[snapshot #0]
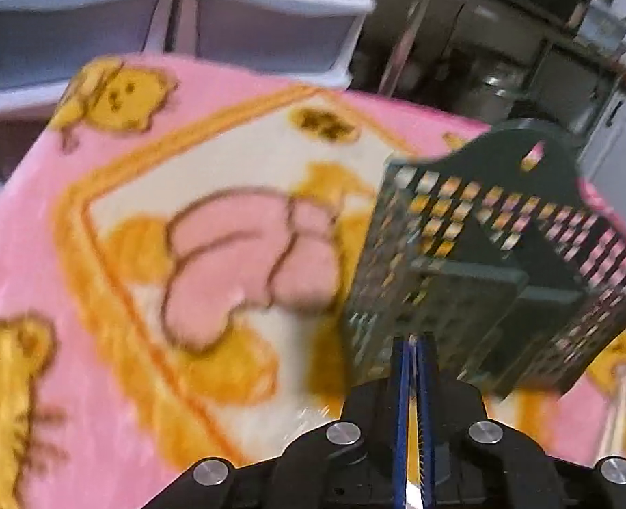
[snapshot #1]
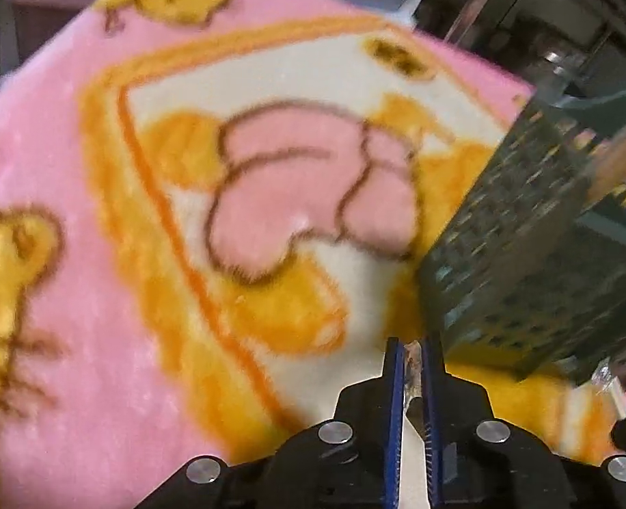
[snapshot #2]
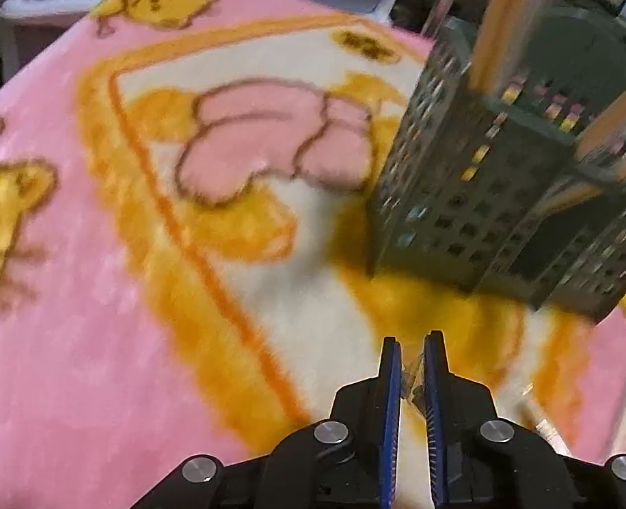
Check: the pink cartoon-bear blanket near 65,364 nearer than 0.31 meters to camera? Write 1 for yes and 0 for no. 1
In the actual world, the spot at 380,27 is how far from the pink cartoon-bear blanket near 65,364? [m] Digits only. 0.584
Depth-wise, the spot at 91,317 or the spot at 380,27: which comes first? spot at 91,317
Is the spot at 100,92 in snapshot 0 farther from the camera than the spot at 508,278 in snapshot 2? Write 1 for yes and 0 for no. 1
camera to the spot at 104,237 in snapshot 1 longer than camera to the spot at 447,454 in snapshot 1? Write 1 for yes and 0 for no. 1
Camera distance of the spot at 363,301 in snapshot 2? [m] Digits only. 0.209
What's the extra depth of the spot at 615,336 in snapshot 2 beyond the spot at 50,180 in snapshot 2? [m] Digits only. 0.031
